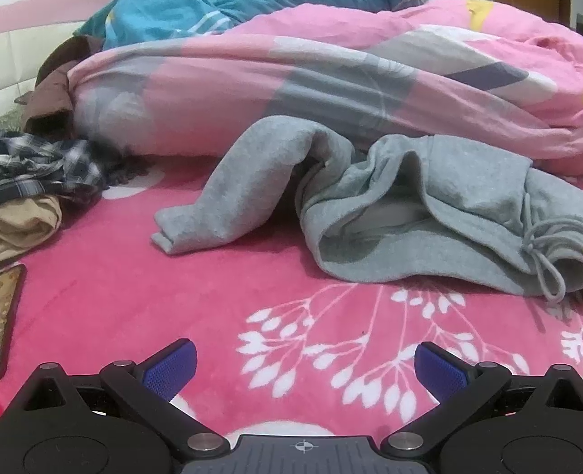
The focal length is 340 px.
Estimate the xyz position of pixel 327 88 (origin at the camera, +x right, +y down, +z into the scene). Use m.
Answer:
(0.045, -0.195, 0.411)

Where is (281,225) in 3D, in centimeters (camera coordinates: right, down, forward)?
(-1.2, -1.4, 39.1)

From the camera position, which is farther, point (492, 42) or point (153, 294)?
point (492, 42)

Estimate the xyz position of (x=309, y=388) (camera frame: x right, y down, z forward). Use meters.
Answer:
(0.012, 0.103, 0.215)

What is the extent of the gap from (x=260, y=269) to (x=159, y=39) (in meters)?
0.465

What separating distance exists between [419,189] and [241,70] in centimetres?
28.1

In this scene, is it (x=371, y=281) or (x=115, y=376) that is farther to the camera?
(x=371, y=281)

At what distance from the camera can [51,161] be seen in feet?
1.300

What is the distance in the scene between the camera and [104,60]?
1.519 feet

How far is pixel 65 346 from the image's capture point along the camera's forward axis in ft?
0.752

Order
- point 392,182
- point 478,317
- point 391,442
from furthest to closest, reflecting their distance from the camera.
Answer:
point 392,182
point 478,317
point 391,442

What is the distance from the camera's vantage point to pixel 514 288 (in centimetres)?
28.5

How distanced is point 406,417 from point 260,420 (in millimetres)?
95

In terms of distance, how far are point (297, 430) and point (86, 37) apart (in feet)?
2.677

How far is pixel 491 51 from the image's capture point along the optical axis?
45.4cm

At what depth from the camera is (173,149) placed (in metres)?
0.496

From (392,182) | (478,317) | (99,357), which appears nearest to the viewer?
(99,357)

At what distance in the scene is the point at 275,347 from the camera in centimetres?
24.4

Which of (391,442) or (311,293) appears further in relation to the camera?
(311,293)

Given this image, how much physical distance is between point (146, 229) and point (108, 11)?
0.574 meters

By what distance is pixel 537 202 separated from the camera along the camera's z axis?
303 mm

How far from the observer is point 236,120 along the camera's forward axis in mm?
440

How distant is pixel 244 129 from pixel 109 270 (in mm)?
253
